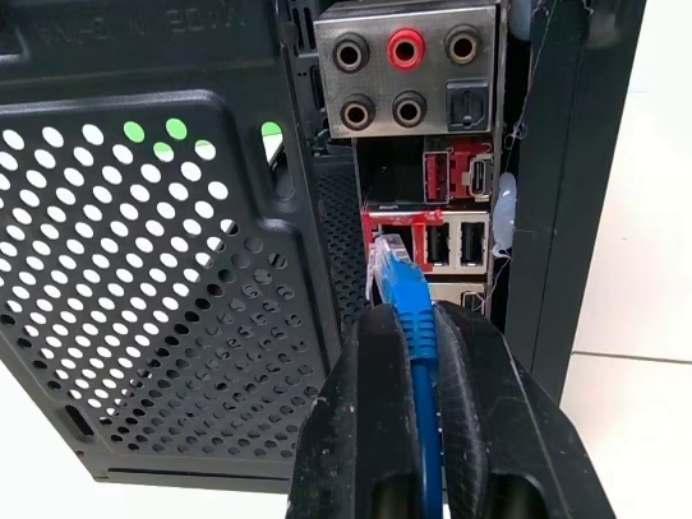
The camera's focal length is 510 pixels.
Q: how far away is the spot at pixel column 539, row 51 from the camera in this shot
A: 3.9 in
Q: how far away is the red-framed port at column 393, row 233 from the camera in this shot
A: 5.2 in
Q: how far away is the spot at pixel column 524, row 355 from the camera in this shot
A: 5.8 in
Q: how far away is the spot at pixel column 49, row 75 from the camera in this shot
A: 4.5 in
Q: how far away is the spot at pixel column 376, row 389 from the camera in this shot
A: 2.6 in
